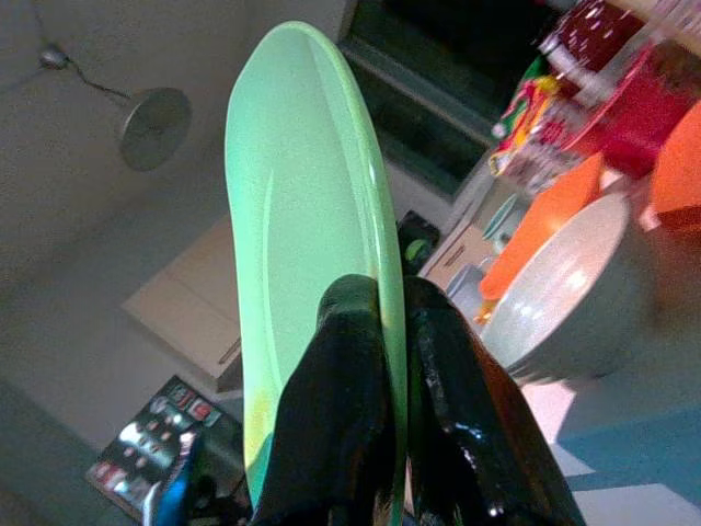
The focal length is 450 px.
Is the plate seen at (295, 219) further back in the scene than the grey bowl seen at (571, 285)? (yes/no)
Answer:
No
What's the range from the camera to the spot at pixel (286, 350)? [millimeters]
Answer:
195 mm
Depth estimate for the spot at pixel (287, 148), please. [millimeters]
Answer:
175 mm
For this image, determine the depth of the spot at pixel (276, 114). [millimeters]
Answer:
172 mm
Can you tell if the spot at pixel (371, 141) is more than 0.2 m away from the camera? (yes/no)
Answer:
No
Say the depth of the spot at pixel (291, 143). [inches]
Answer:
6.7 in
